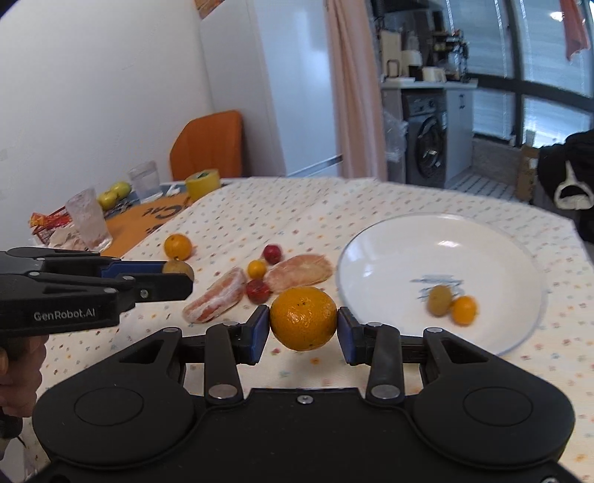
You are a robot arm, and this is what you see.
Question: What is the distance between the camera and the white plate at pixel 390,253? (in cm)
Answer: 30cm

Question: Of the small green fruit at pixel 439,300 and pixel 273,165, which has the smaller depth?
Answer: The small green fruit at pixel 439,300

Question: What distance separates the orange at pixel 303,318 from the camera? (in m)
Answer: 0.13m

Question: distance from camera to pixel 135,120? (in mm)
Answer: 1062mm

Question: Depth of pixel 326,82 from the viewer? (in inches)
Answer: 41in

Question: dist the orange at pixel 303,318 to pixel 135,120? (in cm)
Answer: 140cm

